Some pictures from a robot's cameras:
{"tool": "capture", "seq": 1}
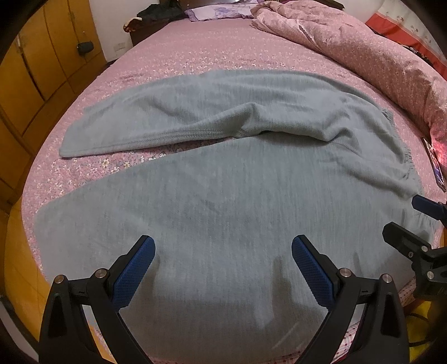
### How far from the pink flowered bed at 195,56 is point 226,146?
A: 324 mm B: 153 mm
A

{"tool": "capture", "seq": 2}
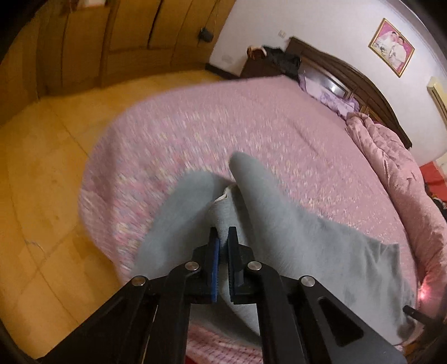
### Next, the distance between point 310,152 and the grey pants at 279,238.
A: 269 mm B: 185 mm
A

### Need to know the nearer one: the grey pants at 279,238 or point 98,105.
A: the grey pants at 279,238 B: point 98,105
A

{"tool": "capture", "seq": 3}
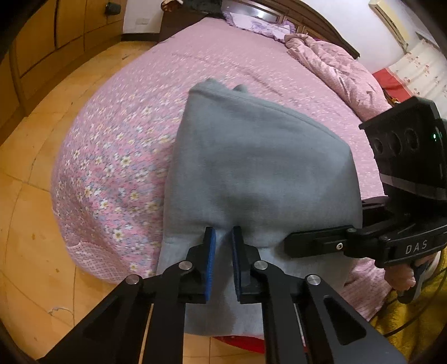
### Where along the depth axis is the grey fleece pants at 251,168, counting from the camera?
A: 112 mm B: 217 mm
A

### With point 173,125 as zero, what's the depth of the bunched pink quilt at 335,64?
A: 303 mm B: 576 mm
B

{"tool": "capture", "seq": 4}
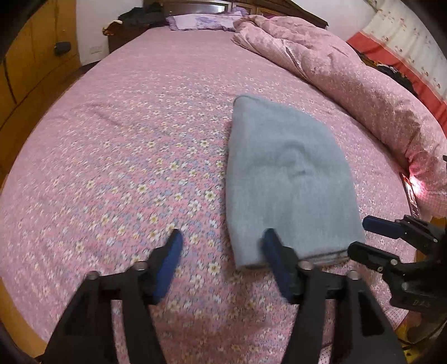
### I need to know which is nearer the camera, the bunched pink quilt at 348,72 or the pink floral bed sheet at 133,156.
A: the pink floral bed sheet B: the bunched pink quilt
A

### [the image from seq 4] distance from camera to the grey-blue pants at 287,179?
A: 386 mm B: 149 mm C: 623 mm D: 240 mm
B

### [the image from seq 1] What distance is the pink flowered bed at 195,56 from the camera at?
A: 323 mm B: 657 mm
A

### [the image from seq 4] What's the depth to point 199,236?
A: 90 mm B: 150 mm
B

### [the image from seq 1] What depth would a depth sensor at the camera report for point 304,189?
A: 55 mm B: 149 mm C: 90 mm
B

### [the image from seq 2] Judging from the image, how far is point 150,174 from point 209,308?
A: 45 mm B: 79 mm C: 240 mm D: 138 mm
D

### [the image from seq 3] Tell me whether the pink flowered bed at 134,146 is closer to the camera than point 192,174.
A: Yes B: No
B

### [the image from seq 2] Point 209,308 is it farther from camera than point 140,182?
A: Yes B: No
B

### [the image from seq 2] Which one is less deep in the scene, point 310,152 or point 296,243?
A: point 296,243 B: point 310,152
A

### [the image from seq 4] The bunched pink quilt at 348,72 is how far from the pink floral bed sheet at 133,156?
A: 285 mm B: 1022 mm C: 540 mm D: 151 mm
C

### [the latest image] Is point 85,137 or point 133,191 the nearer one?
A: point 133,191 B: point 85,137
A

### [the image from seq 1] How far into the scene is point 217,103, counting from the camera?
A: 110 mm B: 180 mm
B

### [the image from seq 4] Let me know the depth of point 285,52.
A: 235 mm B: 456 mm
B

